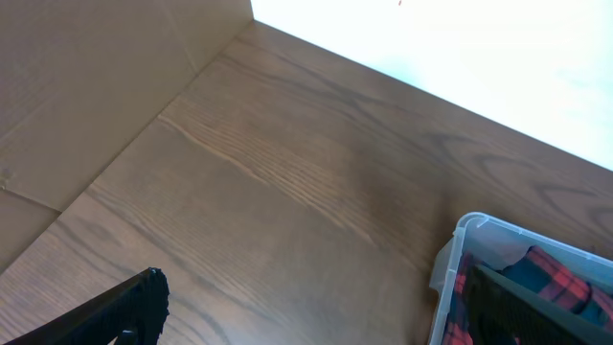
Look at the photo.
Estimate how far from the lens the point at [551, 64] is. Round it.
About 50 centimetres from the camera.
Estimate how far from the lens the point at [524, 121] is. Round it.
About 60 centimetres from the camera.
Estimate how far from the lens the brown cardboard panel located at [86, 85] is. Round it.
About 48 centimetres from the camera.
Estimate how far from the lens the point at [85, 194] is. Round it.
About 57 centimetres from the camera.
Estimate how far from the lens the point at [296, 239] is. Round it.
About 53 centimetres from the camera.
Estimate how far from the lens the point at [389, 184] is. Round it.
About 57 centimetres from the camera.
